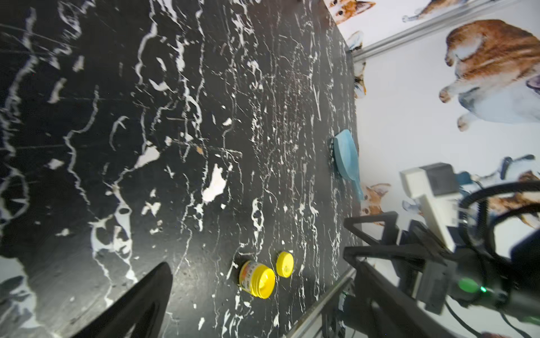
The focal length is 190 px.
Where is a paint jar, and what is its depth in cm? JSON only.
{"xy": [257, 276], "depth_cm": 21.6}
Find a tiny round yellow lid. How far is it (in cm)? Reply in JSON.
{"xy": [285, 261], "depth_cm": 28.8}
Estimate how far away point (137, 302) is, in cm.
6.7
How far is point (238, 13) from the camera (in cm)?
26.1
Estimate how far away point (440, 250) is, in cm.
19.8
